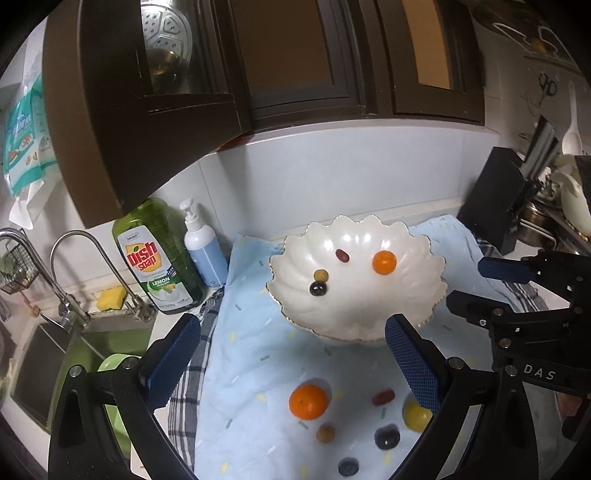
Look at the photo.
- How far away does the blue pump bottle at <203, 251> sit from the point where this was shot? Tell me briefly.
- The camera sees the blue pump bottle at <203, 251> at a depth of 0.373 metres.
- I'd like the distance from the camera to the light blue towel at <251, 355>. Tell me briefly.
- Looking through the camera, the light blue towel at <251, 355> is about 0.303 metres away.
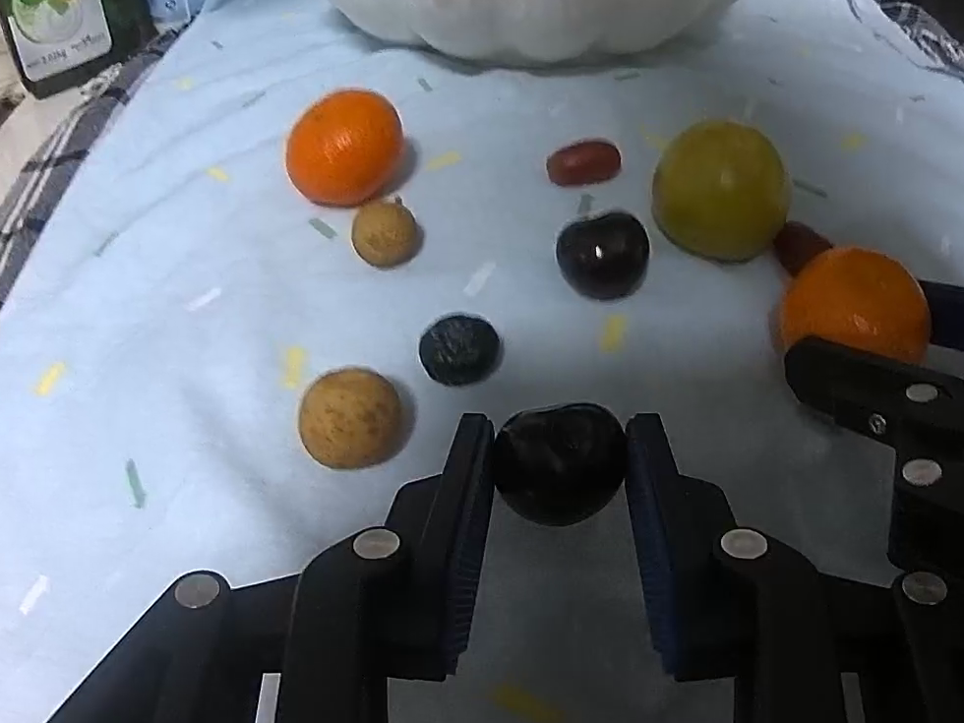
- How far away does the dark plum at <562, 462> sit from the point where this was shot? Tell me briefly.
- The camera sees the dark plum at <562, 462> at a depth of 0.113 metres.
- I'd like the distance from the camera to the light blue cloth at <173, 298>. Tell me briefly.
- Looking through the camera, the light blue cloth at <173, 298> is about 0.177 metres away.
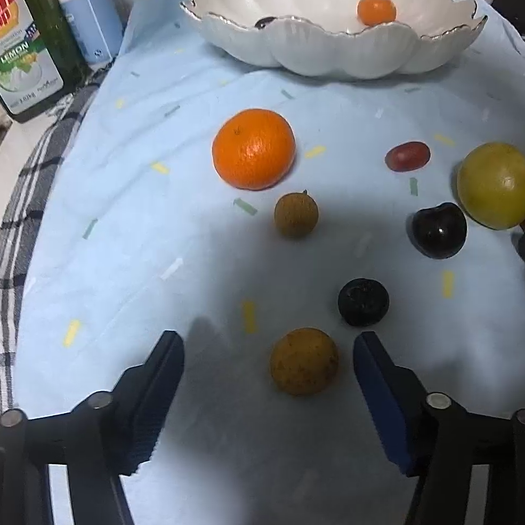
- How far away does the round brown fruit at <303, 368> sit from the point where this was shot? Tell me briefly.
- The camera sees the round brown fruit at <303, 368> at a depth of 0.112 metres.
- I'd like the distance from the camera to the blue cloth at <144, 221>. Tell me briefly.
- Looking through the camera, the blue cloth at <144, 221> is about 0.176 metres away.
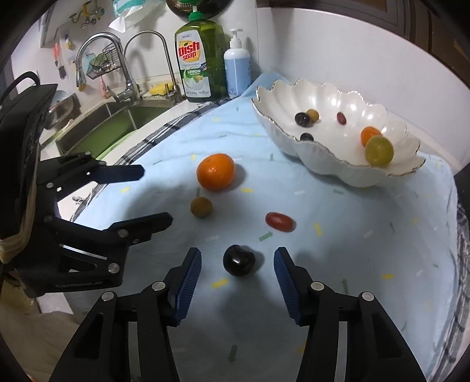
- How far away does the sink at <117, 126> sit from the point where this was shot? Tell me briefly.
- The camera sees the sink at <117, 126> at a depth of 0.570 metres.
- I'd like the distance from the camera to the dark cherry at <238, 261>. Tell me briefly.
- Looking through the camera, the dark cherry at <238, 261> is about 0.141 metres away.
